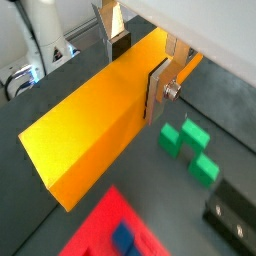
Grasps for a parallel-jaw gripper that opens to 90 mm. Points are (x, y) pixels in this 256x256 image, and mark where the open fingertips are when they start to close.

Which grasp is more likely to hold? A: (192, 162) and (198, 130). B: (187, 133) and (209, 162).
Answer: A

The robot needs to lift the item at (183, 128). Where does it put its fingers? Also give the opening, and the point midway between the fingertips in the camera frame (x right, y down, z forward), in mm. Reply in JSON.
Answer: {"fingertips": [[177, 130], [205, 154]], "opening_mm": 79, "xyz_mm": [166, 25, 393]}

